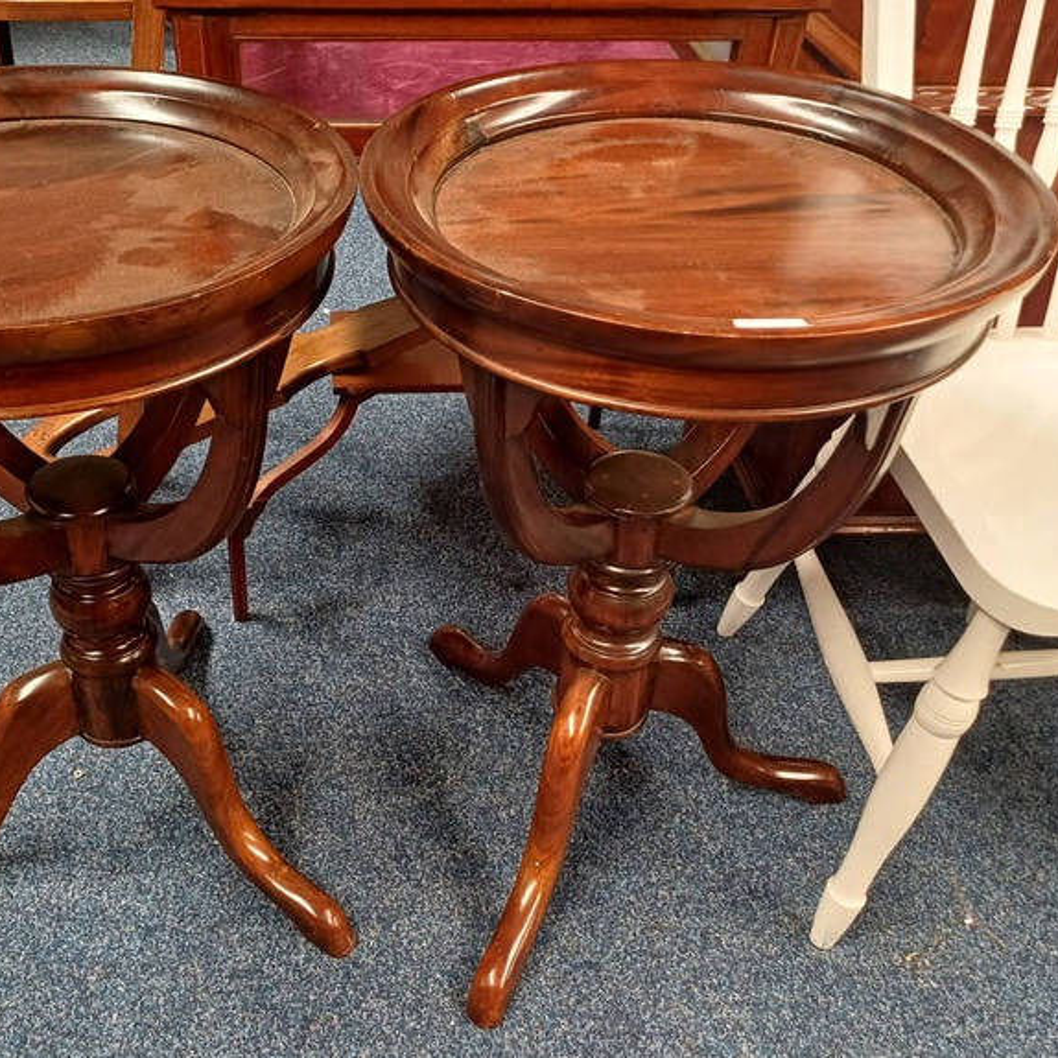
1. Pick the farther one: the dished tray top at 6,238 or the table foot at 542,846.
table foot
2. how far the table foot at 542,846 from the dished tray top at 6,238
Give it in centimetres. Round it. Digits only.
63
